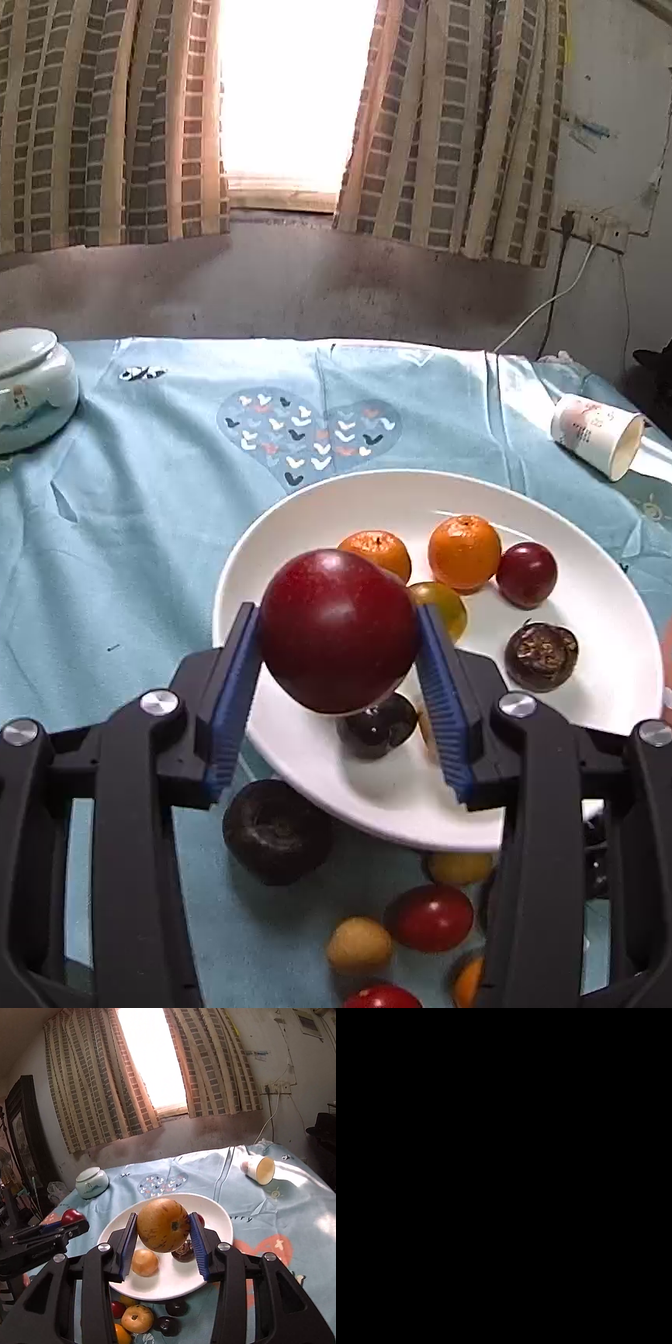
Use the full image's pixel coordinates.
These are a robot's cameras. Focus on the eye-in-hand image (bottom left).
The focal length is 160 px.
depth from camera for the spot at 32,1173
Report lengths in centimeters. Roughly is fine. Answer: 127 centimeters, roughly.
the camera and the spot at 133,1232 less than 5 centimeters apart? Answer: no
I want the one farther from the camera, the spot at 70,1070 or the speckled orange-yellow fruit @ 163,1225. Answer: It's the spot at 70,1070.
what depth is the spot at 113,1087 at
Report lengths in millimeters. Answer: I'd say 861 millimeters.
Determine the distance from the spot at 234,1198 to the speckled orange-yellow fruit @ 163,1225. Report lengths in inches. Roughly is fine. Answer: About 11 inches apart.
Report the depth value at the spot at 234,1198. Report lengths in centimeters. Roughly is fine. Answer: Roughly 34 centimeters.
